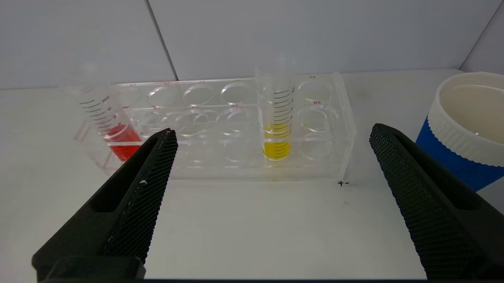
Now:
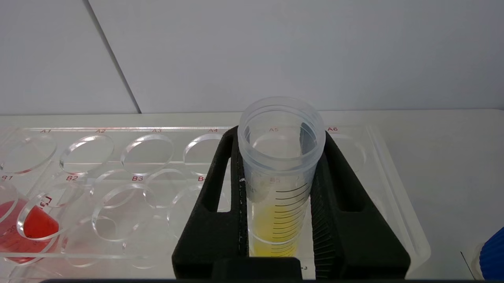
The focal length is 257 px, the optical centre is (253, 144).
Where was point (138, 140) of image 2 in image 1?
[190, 88]
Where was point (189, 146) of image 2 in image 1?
[222, 91]
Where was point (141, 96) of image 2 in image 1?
[191, 58]
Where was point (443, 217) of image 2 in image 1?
hidden
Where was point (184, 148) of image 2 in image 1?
[220, 92]
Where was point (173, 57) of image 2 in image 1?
[214, 28]
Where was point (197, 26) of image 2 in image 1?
[230, 6]
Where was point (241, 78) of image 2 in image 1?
[260, 41]
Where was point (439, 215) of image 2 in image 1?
hidden
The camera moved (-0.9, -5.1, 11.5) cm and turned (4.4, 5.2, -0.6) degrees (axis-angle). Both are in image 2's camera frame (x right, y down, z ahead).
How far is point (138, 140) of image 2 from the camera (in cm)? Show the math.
Match in image 1: (190, 88)
Lens distortion: small
With the camera's turn undone = (190, 88) rotated by (-4.4, -5.2, 0.6) degrees = (166, 106)
Shift in y = 106 − 140 = -34 px
Pixels from centre = 106 − 144 = -38 px
Depth = (focal length × move down − pixels from centre × move ahead) ÷ shift = (257 × (-5.1) − (-38) × 11.5) ÷ (-34) = (-1310.7 − (-437)) ÷ (-34) = -873.7 ÷ (-34) = 25.7 cm
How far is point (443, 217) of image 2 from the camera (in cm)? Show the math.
Match in image 1: hidden, so can't triangulate
Depth ≈ 18.8 cm
